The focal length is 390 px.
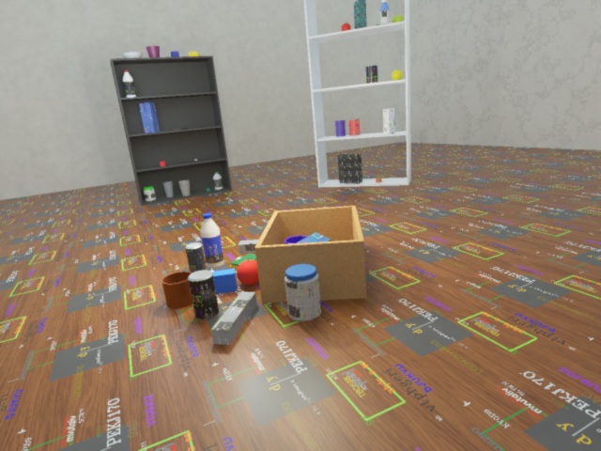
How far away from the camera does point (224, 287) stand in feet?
3.925

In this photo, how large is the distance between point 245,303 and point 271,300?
0.102 metres

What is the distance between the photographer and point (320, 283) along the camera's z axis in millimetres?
1081

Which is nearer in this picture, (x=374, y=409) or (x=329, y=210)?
(x=374, y=409)

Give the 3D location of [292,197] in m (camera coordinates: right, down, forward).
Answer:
(-0.051, -0.177, 2.460)

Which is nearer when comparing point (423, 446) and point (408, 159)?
point (423, 446)

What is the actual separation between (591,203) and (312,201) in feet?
4.497

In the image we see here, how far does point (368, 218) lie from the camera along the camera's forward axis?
1850 millimetres

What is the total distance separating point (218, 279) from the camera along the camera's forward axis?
118.6 cm

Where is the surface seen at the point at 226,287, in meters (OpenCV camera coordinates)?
(-0.229, 0.194, 1.197)

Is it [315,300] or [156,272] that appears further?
[156,272]

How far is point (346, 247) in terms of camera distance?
1.045m

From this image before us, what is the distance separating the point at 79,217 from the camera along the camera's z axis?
247.6 cm

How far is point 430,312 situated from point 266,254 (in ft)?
1.502

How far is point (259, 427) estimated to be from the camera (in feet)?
2.191

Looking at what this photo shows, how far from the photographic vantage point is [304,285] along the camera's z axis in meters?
0.958

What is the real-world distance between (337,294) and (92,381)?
0.627 metres
